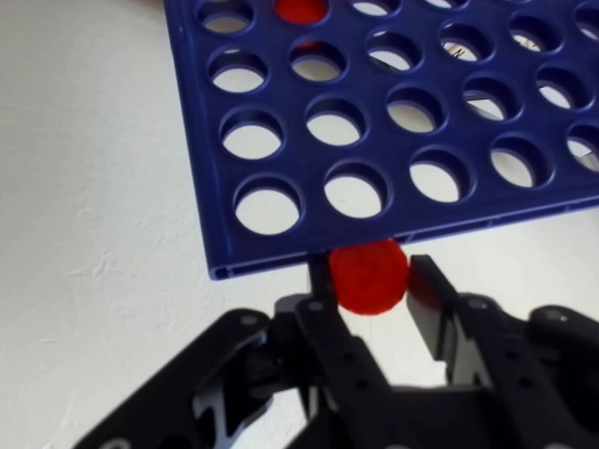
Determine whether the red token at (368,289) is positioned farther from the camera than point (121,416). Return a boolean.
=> true
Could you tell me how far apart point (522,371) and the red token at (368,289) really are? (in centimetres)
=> 7.0 cm
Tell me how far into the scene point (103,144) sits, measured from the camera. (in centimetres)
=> 28.4 cm
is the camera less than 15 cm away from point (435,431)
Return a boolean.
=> true
